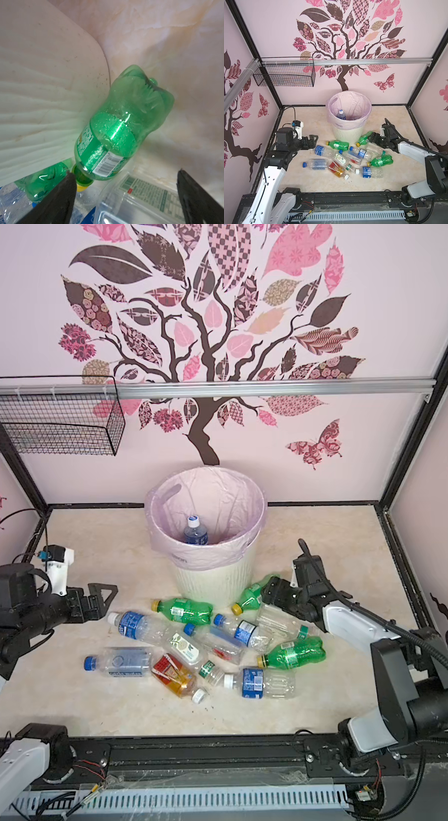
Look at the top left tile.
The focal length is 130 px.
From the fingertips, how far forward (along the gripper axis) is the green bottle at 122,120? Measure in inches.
1.4 inches in the pointing direction.
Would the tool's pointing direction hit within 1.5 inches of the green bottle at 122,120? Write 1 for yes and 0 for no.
1
